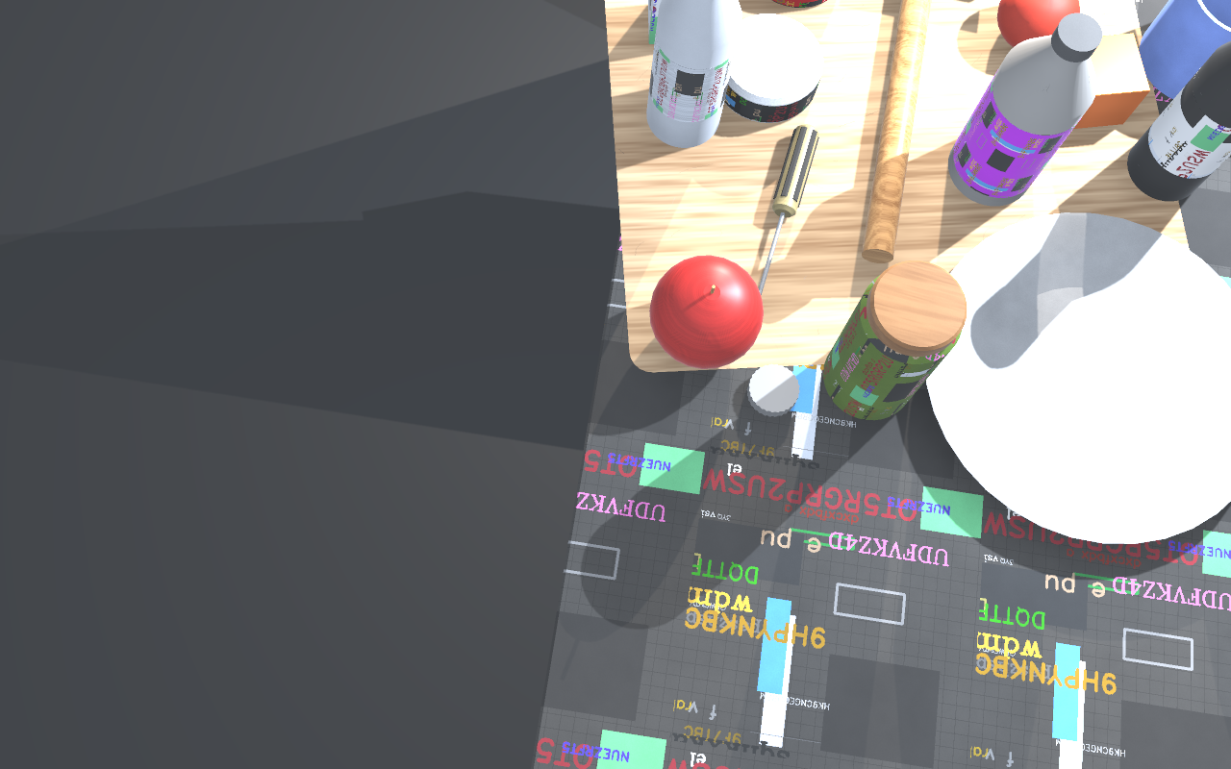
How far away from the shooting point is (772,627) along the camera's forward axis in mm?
914

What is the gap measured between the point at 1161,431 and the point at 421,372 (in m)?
1.01

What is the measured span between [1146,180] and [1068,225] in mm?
82

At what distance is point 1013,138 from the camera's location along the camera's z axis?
933 mm

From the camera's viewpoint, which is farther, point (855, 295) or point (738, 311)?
point (855, 295)

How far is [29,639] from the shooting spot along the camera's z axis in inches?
62.69

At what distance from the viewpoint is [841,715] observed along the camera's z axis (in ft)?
2.94

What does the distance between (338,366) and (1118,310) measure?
1.05 m

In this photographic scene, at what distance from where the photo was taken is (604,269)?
5.839 ft

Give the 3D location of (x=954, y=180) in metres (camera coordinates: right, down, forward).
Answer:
(0.272, -0.164, 1.028)

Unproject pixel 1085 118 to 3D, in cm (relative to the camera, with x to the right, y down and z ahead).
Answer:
(38.0, -21.5, 103.6)

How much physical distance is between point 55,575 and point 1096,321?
128.2 cm

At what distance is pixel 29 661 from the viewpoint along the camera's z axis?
1.58m

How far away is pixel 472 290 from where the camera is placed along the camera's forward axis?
5.781 feet

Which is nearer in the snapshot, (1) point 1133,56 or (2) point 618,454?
(2) point 618,454

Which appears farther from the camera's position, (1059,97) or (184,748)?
(184,748)

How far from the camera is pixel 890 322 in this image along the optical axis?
2.709 ft
